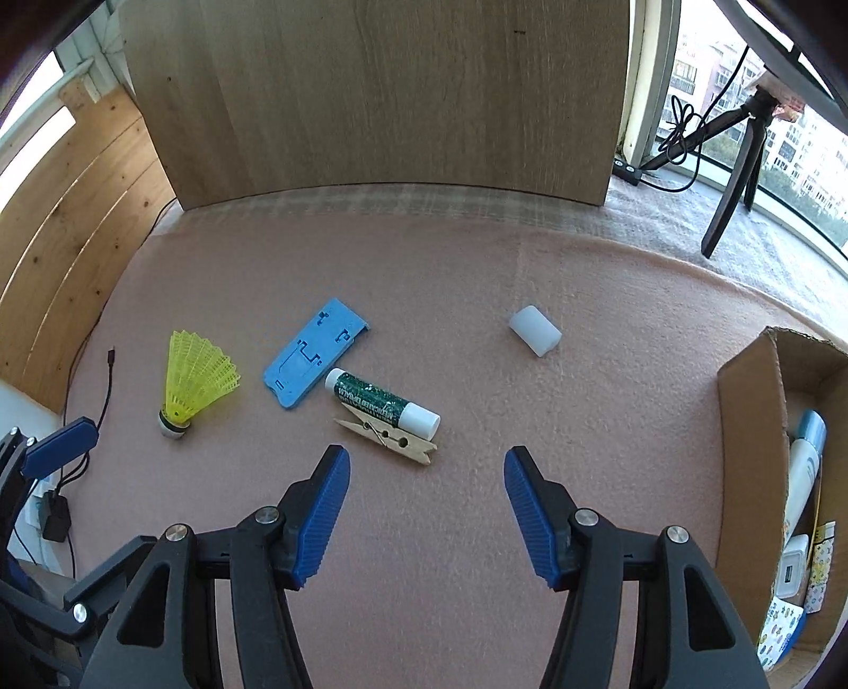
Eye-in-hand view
To get the yellow shuttlecock out of the picture by the shortest sideways route, do I slide it left or right? -> left
Would pushing the wooden clothespin to the left, as seen from the camera, move it toward the small white cylinder at [536, 330]? -> no
Shifting my gaze from the yellow shuttlecock to the green lip-balm tube in this shot, do my eyes move right or left? -> right
From the camera's view, the space between the small white cylinder at [536, 330] and the wooden clothespin lies on which side of the wooden clothespin, right or left? -> right
